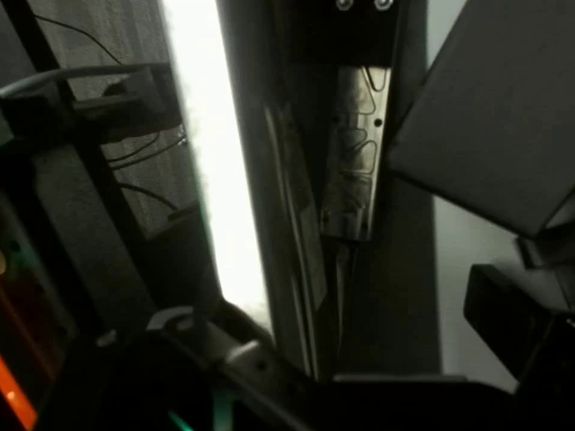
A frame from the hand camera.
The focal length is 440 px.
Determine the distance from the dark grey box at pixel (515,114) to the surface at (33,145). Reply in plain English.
As the crow flies, the dark grey box at pixel (515,114) to the surface at (33,145) is 0.175 metres.
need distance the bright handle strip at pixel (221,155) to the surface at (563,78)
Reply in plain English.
The vector from the bright handle strip at pixel (221,155) to the surface at (563,78) has a length of 0.084 metres.
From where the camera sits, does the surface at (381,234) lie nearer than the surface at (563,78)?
nope
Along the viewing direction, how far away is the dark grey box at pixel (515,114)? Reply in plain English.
The distance from the camera to the dark grey box at pixel (515,114) is 0.111 metres.
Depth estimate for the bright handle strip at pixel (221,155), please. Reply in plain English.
The bright handle strip at pixel (221,155) appears at a camera distance of 0.116 metres.
